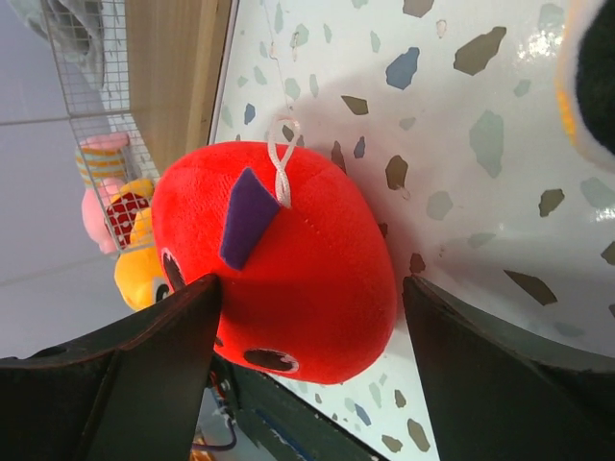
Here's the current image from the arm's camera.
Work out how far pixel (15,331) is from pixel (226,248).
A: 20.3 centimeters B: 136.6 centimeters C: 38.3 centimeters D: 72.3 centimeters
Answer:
D
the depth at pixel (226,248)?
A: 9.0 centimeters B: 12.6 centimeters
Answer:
B
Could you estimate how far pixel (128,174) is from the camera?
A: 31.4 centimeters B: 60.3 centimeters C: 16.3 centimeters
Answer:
B
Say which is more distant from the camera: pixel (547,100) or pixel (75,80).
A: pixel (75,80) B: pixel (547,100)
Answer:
A
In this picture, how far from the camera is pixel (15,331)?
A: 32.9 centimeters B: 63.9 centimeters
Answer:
B
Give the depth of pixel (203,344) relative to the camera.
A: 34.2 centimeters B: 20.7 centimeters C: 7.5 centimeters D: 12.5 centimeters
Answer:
D
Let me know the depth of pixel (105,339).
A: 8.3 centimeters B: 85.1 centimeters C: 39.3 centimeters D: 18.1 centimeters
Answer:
A
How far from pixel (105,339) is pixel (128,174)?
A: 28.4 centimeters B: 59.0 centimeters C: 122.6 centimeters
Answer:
B
